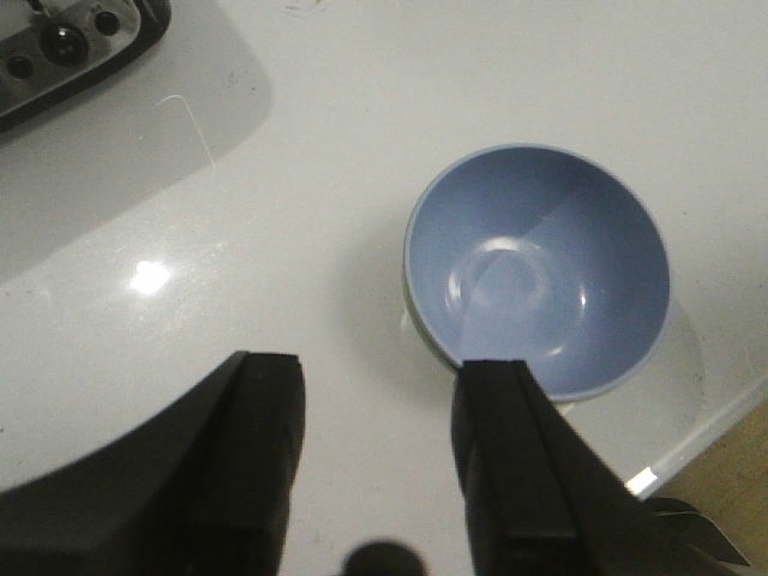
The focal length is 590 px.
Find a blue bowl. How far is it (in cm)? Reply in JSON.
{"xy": [537, 264], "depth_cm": 34.6}
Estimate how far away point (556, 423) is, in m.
0.093
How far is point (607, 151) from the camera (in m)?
0.395
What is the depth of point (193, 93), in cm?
42.1
